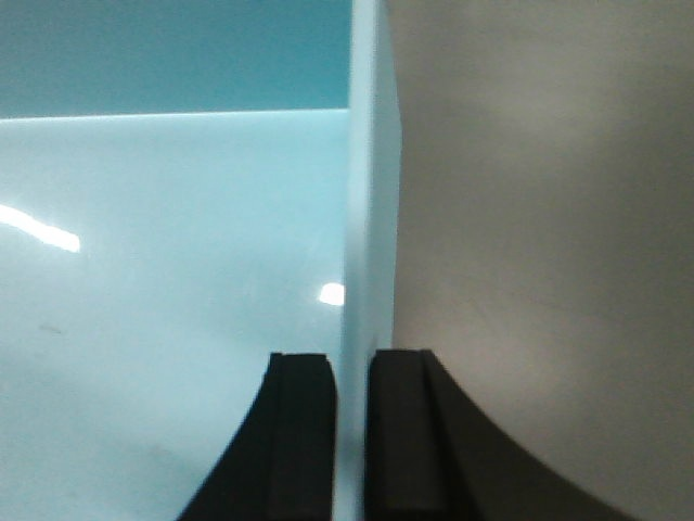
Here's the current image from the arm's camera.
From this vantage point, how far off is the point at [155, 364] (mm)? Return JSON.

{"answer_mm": 234}

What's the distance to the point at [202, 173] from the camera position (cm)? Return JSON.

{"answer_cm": 23.8}

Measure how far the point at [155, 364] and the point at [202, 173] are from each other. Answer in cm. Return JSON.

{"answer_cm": 8.6}

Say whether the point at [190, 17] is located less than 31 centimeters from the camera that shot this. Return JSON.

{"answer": true}

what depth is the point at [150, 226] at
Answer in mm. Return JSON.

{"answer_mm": 236}

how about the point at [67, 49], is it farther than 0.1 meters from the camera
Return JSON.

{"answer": true}

